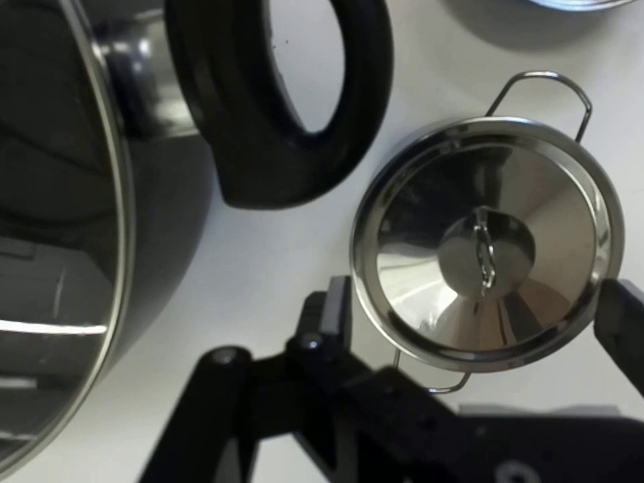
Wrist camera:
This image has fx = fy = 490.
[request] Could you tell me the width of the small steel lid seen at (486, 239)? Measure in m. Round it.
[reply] Just about 0.10 m.
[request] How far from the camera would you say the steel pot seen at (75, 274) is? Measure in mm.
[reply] 263 mm from the camera.
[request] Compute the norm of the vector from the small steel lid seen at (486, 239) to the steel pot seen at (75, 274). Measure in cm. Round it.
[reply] They're about 22 cm apart.
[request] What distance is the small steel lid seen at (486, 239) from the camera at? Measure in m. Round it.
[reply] Roughly 0.18 m.
